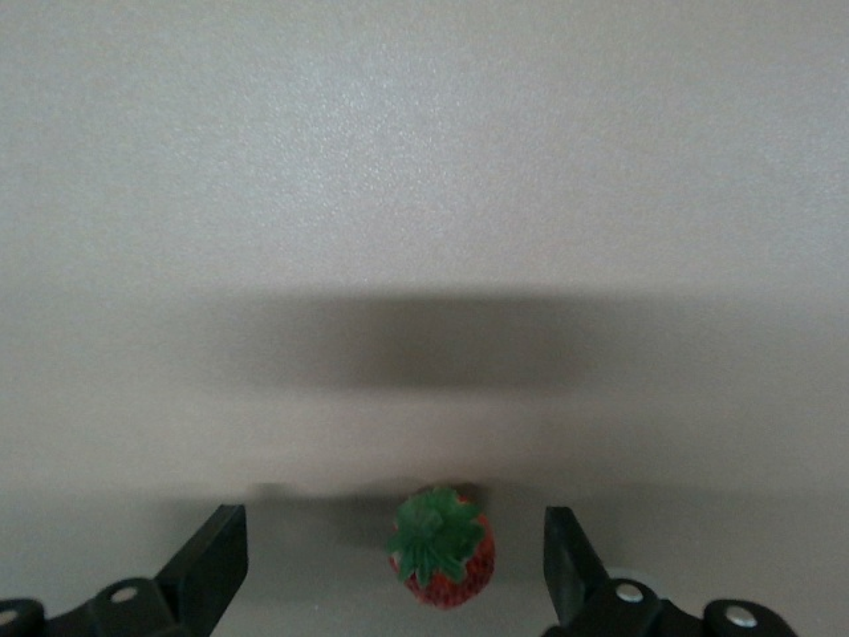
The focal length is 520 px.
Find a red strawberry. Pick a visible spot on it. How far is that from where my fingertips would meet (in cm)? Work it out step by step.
Where the fingertips would meet: pixel (396, 518), depth ≈ 16.4 cm
Red strawberry: pixel (441, 547), depth ≈ 14.3 cm
Ahead = object depth - fingertip depth = 14.3 - 16.4 = -2.1 cm
Right of the fingertips ≈ 1.4 cm
Down from the fingertips ≈ 0.0 cm
Total distance = sqrt(ahead^2 + right^2 + down^2) = sqrt((-2.1)^2 + 1.4^2 + 0.0^2) = 2.5 cm
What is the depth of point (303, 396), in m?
0.159
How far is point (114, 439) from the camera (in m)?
0.161
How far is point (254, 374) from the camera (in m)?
0.158
